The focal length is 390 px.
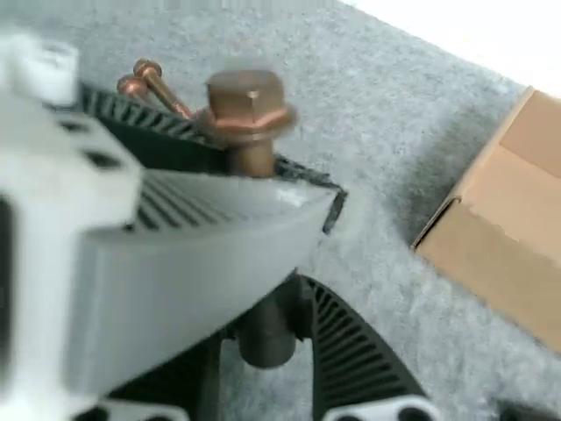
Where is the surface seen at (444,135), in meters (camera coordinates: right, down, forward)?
(0.122, -0.060, 0.315)

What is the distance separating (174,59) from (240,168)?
0.244m

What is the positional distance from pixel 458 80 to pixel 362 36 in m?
0.103

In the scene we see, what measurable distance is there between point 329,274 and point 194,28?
256 mm

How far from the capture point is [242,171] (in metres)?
0.104

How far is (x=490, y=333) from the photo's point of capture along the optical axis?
0.685 ft

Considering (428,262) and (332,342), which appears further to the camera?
(428,262)

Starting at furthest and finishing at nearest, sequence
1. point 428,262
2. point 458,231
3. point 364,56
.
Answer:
point 364,56 > point 428,262 > point 458,231

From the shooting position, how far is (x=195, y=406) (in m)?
0.076

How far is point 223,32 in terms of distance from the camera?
350 mm

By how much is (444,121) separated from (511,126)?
0.050 m

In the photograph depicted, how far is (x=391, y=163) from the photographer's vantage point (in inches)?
11.04

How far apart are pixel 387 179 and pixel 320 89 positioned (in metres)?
0.104

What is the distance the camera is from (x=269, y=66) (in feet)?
1.082

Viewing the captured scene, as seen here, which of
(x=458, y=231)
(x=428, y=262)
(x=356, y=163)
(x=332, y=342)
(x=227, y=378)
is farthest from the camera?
(x=356, y=163)

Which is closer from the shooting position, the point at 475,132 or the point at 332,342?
the point at 332,342

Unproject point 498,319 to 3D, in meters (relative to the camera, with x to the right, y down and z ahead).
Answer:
(0.112, 0.059, 0.214)

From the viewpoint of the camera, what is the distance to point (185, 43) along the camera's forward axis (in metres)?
0.326

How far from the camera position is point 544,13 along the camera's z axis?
349 mm

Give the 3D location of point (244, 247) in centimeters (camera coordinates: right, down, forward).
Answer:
(-0.8, 0.6, 6.8)

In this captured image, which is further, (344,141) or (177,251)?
(344,141)

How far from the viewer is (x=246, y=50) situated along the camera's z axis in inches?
13.31

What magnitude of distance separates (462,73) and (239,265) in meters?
0.389
